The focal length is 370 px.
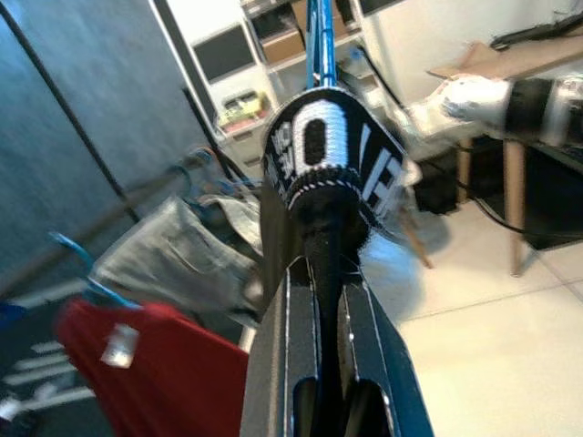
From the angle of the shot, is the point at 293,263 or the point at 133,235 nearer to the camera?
the point at 293,263

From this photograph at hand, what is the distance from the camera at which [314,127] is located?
0.113m

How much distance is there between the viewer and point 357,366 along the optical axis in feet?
0.218

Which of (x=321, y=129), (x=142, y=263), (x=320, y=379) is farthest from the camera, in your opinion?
(x=142, y=263)

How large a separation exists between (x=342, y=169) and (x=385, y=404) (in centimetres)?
6.1

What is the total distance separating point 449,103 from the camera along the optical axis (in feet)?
1.201

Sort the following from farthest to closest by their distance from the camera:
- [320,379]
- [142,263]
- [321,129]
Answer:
[142,263], [321,129], [320,379]

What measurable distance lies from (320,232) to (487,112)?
0.329 m

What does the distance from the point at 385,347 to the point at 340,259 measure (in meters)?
0.027

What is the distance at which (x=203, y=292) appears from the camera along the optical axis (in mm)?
646

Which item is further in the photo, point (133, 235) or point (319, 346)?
point (133, 235)

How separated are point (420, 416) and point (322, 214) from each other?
5.1 centimetres

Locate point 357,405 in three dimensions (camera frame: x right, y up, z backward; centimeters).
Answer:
(1.1, -3.4, -6.6)

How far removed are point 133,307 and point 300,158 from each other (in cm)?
39.1

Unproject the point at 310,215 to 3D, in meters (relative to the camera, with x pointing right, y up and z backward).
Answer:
(0.004, 0.000, -0.099)

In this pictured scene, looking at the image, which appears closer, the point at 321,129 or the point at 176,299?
the point at 321,129

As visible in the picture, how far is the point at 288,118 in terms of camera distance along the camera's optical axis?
12.0cm

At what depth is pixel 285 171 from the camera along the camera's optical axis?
0.374 feet

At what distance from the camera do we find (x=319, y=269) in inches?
3.45

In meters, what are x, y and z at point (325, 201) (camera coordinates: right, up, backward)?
(0.008, 0.004, -0.099)

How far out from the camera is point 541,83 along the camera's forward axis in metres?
0.337

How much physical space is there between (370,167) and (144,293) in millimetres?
592

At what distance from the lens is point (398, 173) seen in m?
0.137
